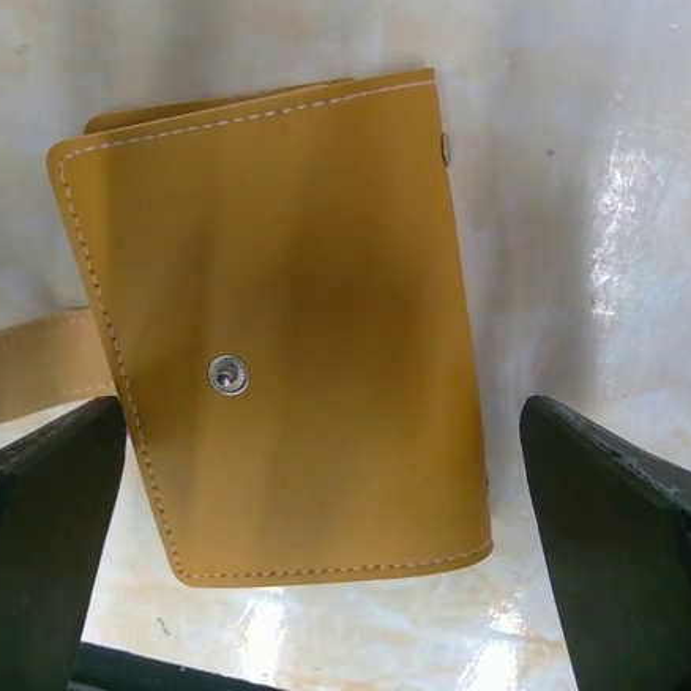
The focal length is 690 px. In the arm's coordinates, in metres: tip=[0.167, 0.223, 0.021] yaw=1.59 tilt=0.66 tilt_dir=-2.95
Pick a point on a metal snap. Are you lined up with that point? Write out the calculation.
Metal snap: at (226, 374)
Where the gripper would land if it went straight down: (323, 411)
Error right in the image ≈ -0.019 m
Error up in the image ≈ 0.010 m
Image right, in the arm's axes = (cos(yaw), sin(yaw)) = (cos(1.59), sin(1.59)) = (-0.019, 1.000)
Image up, in the arm's axes = (-sin(yaw), cos(yaw)) = (-1.000, -0.019)
Move = error right × image right + error up × image up = -0.019 × (-0.019, 1.000) + 0.010 × (-1.000, -0.019) = (-0.010, -0.019) m
New position = tip + move = (0.167, 0.223) + (-0.010, -0.019) = (0.157, 0.204) m
Distance to move = √((-0.010)² + (-0.019)²) = 0.021 m
Lined up (within 0.02 m)? 0.021 ≥ 0.02, so no
